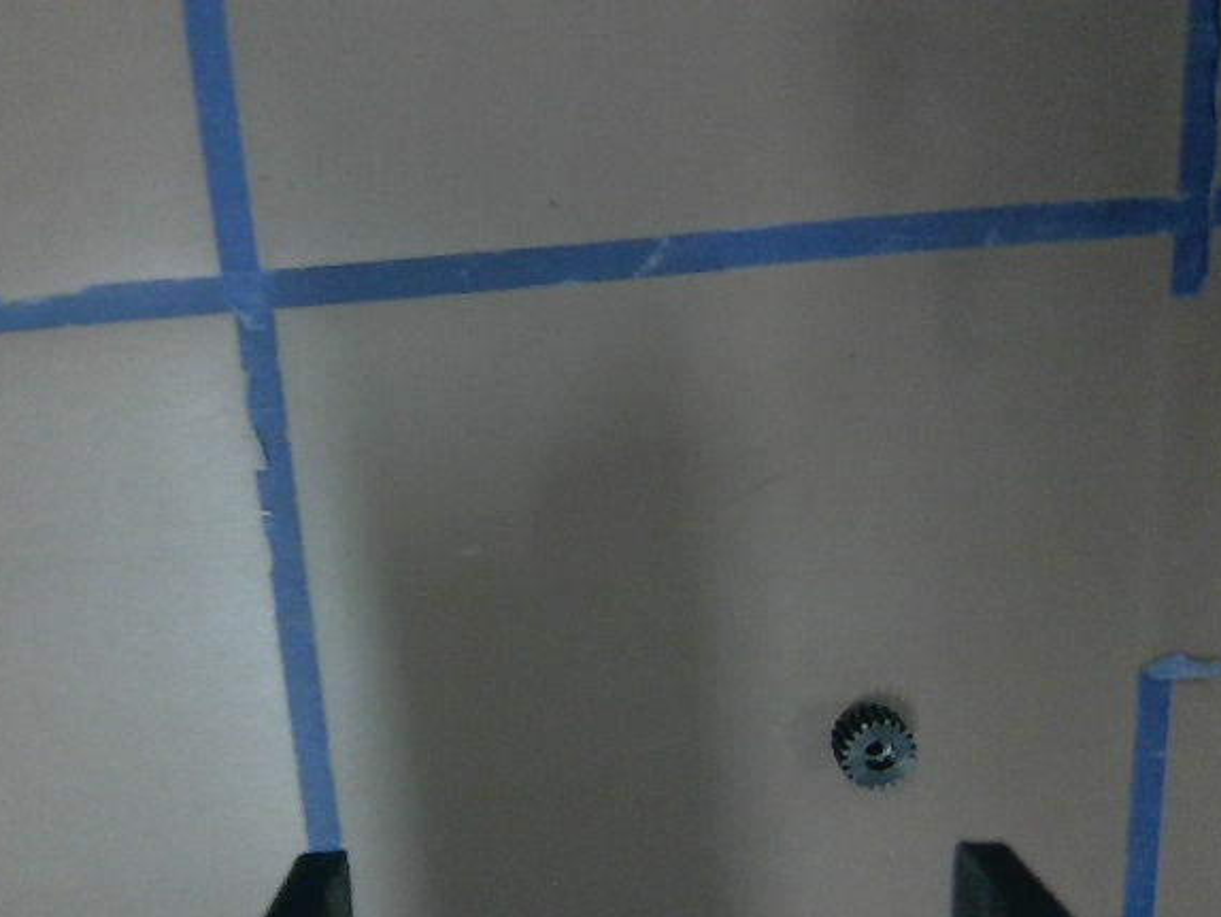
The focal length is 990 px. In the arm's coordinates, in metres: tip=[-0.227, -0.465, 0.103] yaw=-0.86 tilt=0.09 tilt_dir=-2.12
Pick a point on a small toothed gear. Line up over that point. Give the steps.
Small toothed gear: at (873, 743)
Spot straight below the gripper: (604, 635)
Gap right in the picture ≈ 0.076 m
Gap up in the picture ≈ -0.034 m
Picture right, in the arm's axes = (cos(yaw), sin(yaw)) = (cos(-0.86), sin(-0.86)) = (0.652, -0.758)
Picture up, in the arm's axes = (-sin(yaw), cos(yaw)) = (0.758, 0.652)
Move = gap right × picture right + gap up × picture up = 0.076 × (0.652, -0.758) + (-0.034) × (0.758, 0.652) = (0.024, -0.080) m
Goal = tip + move = (-0.227, -0.465) + (0.024, -0.080) = (-0.203, -0.545) m
Distance to move = √(0.024² + (-0.080)²) = 0.084 m
Lined up already (within 0.02 m)? 0.084 ≥ 0.02, so no
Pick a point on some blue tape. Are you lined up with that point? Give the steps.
Blue tape: at (1209, 84)
Spot straight below the gripper: (604, 635)
Gap right in the picture ≈ 0.152 m
Gap up in the picture ≈ 0.142 m
Picture right, in the arm's axes = (cos(yaw), sin(yaw)) = (cos(-0.86), sin(-0.86)) = (0.652, -0.758)
Picture up, in the arm's axes = (-sin(yaw), cos(yaw)) = (0.758, 0.652)
Move = gap right × picture right + gap up × picture up = 0.152 × (0.652, -0.758) + 0.142 × (0.758, 0.652) = (0.207, -0.023) m
Goal = tip + move = (-0.227, -0.465) + (0.207, -0.023) = (-0.020, -0.488) m
Distance to move = √(0.207² + (-0.023)²) = 0.208 m
Lined up (within 0.02 m)? 0.208 ≥ 0.02, so no
